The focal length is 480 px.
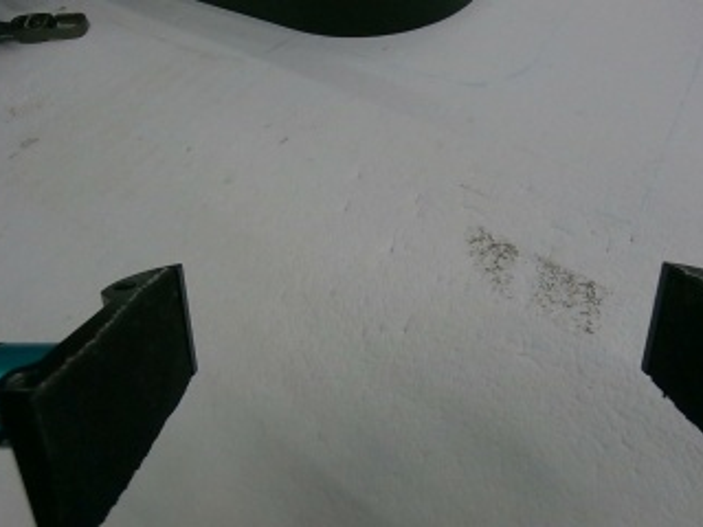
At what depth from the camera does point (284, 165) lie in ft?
0.68

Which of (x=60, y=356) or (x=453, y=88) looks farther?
(x=453, y=88)

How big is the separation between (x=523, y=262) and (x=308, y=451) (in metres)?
0.10

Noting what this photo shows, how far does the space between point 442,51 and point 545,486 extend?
21.3cm

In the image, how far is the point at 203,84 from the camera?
0.822ft

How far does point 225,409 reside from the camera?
145mm

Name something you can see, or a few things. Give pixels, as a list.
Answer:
- black tray [341, 14]

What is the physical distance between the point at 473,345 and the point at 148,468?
102 mm

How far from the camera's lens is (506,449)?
0.428 ft

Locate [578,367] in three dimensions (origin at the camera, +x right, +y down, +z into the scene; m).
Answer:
(0.069, 0.032, 0.142)

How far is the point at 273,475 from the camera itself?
13.2 centimetres

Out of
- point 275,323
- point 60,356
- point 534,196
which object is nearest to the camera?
point 60,356

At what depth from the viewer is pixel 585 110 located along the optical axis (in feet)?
0.70

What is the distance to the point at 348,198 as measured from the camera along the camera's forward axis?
19.2 centimetres

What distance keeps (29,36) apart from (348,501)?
12.70 inches

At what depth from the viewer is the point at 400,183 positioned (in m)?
0.20

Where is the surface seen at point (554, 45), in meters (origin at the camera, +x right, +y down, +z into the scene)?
(0.107, -0.115, 0.247)

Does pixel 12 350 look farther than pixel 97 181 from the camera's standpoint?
No
